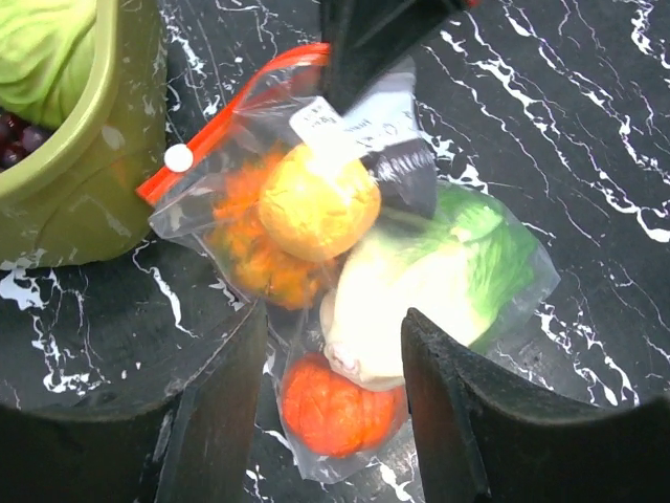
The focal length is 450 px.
From where the camera is, is the point at x=583, y=311 the more distant one compared to the point at x=118, y=238?
Answer:
yes
From where the camera is, is the point at x=243, y=146 the more distant one compared to the point at x=543, y=413?
Answer:
yes
From where the camera is, is the point at x=266, y=388 the more distant one compared to the point at x=361, y=394?
Answer:
yes
please estimate depth for the point at x=21, y=157
Answer:
31 cm
Work out how far the point at x=266, y=388 is from the point at x=243, y=146.
Answer:
18 cm
